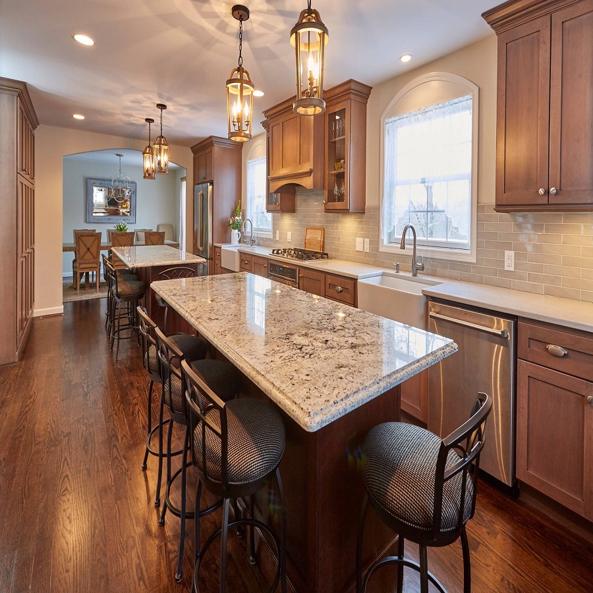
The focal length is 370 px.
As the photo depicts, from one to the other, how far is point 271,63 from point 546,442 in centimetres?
323

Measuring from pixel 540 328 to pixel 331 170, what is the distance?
2555 millimetres

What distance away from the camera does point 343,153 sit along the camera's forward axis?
3635mm

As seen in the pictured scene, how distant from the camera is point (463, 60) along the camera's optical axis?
2676 mm

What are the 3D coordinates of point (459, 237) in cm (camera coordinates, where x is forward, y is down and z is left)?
(283, -45, -125)

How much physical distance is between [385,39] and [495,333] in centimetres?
214

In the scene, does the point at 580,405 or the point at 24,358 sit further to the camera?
the point at 24,358

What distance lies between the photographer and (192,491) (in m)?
1.92

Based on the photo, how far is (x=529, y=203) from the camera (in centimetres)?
205

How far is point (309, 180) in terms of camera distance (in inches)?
148

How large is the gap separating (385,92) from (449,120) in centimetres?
81

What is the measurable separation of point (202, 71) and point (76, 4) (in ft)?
3.56

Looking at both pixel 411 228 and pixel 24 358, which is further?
pixel 24 358

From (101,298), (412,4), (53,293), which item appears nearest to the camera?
(412,4)

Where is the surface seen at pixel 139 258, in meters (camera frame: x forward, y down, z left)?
(3.78, -0.39, 1.61)

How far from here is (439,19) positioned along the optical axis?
2.32 m

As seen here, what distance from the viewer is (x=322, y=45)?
1.38 metres

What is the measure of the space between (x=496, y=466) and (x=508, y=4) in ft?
8.38

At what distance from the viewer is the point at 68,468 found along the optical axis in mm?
2094

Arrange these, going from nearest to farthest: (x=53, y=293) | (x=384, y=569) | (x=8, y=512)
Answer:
(x=384, y=569), (x=8, y=512), (x=53, y=293)

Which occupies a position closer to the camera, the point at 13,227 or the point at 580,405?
the point at 580,405

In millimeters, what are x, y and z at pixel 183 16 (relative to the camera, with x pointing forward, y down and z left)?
(2361, -1794, 723)

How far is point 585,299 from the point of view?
6.86 ft
